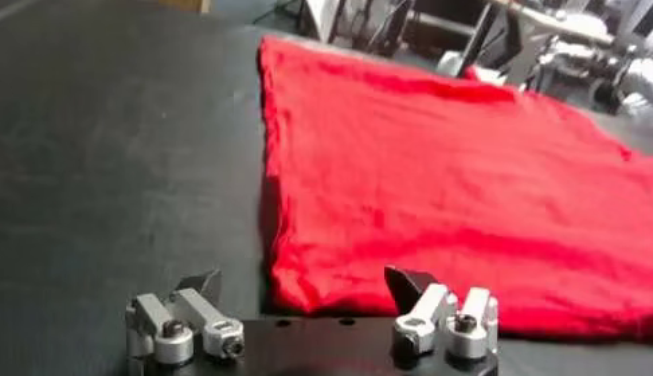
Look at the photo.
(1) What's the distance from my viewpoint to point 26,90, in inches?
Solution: 12.4 in.
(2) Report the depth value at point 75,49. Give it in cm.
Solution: 39.5 cm.
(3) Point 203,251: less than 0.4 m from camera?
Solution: Yes.
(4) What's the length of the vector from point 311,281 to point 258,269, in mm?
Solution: 31 mm.
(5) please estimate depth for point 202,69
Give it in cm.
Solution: 44.2 cm.
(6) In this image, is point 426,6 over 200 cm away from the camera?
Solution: Yes.
